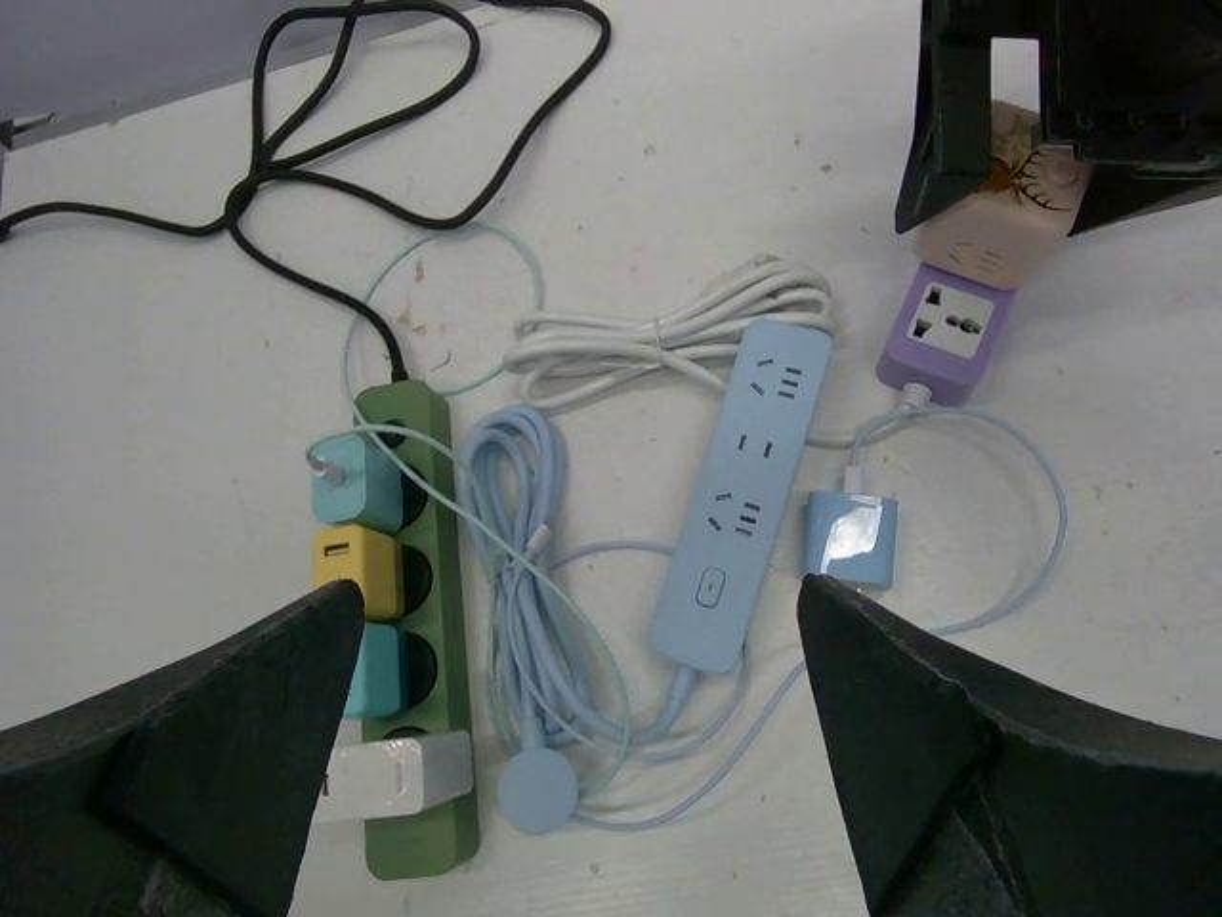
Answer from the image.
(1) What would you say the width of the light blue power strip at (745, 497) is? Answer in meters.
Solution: 0.044 m
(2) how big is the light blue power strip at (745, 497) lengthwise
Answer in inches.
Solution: 6.8 in
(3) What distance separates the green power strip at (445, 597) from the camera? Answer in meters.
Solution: 0.380 m
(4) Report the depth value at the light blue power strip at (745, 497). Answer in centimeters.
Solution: 35.6 cm
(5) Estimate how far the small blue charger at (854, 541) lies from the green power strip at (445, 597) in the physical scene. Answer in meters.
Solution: 0.204 m
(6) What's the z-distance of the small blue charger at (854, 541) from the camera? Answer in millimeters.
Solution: 349 mm
